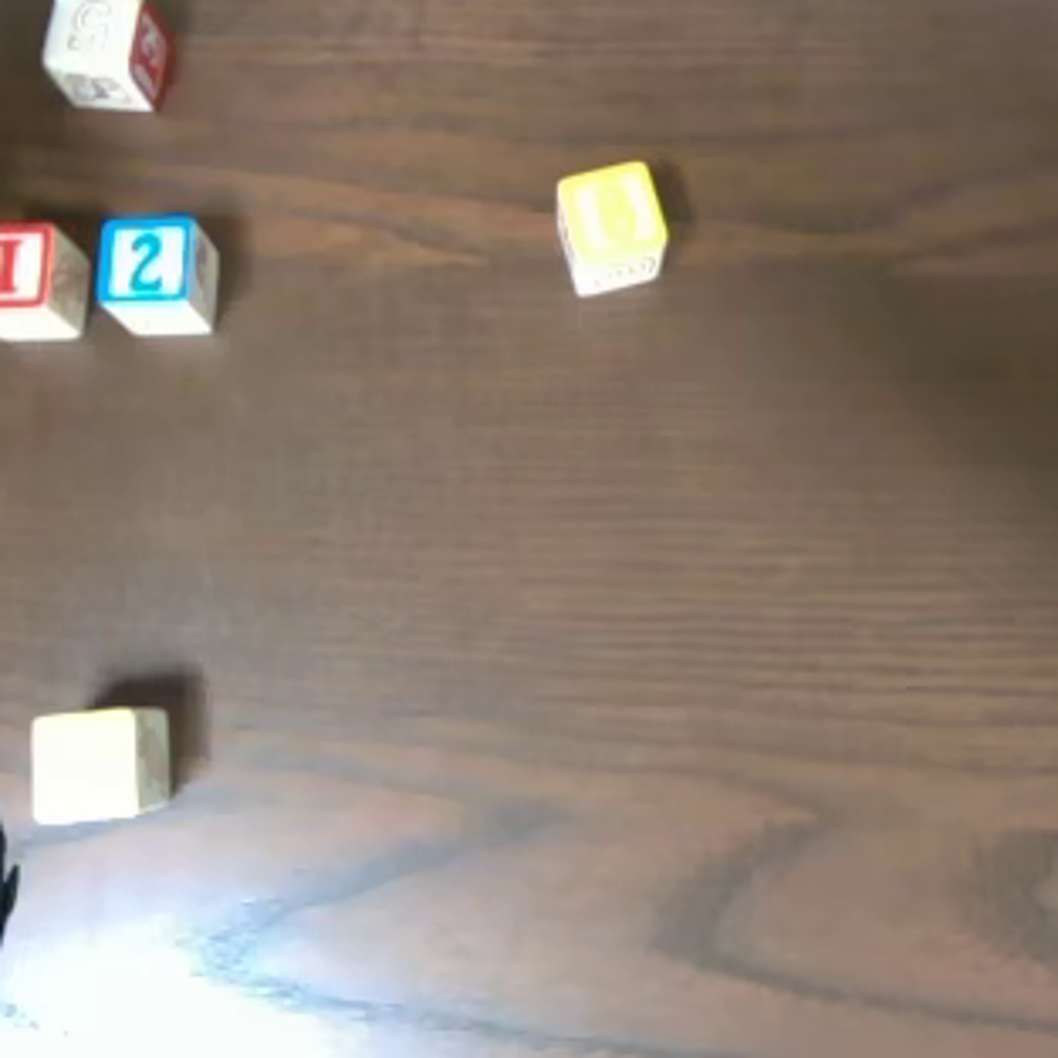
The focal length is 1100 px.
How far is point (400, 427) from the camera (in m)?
0.369
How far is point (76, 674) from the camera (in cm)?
35.3
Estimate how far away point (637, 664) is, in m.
0.347
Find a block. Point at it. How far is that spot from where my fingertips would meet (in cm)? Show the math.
Where the fingertips would meet: at (514, 847), depth ≈ 9.5 cm
Block: at (613, 231), depth ≈ 35.2 cm
Forward = object depth − fingertip depth = 35.2 − 9.5 = 25.7 cm
Right of the fingertips ≈ 3.1 cm
Down from the fingertips ≈ -10.3 cm
Total distance = √(forward² + right² + down²) = √(25.7² + 3.1² + (-10.3)²) = 27.9 cm
